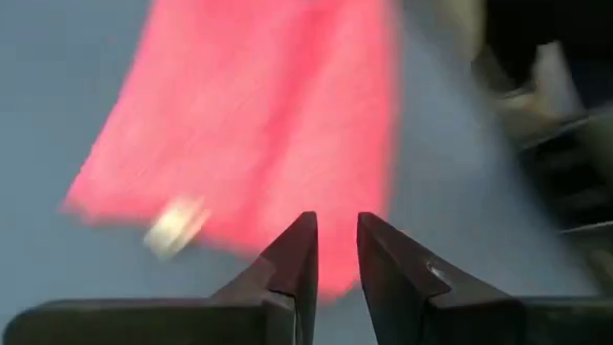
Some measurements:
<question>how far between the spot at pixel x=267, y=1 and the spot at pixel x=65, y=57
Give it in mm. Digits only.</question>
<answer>113</answer>
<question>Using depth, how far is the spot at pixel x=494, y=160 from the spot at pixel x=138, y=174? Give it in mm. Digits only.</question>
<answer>174</answer>
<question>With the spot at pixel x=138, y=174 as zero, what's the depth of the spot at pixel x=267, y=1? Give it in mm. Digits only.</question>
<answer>27</answer>
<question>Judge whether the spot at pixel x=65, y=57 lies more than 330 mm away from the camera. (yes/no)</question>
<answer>No.</answer>
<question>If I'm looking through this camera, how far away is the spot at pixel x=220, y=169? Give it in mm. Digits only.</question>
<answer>167</answer>
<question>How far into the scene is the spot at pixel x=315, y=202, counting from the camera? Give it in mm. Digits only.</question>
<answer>164</answer>
